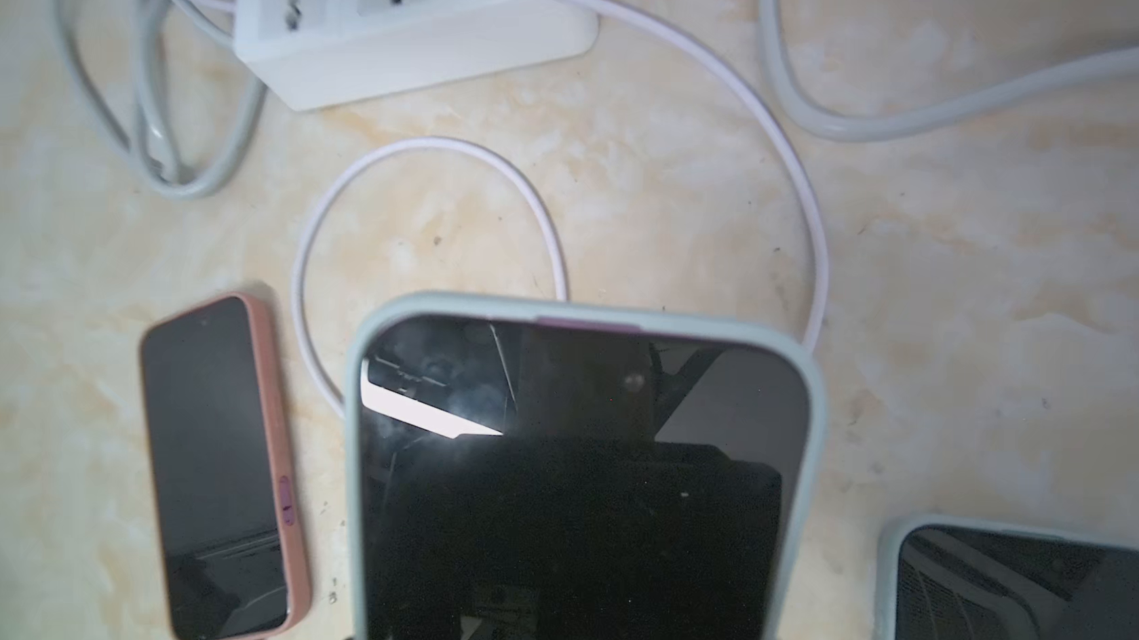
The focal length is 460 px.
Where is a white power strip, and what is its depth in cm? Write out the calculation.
Position in the image: (342, 32)
Edges: (234, 31), (597, 31)
Apparent span = 597 - 234 = 363 px
Real span ≈ 16.1 cm
Distance = focal length × real span / apparent span = 460 × 16.1 / 363 = 20.4 cm
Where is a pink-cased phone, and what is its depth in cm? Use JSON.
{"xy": [257, 312], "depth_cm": 21.8}
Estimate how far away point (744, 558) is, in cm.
6.7
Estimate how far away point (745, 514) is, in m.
0.066
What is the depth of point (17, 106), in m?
0.282
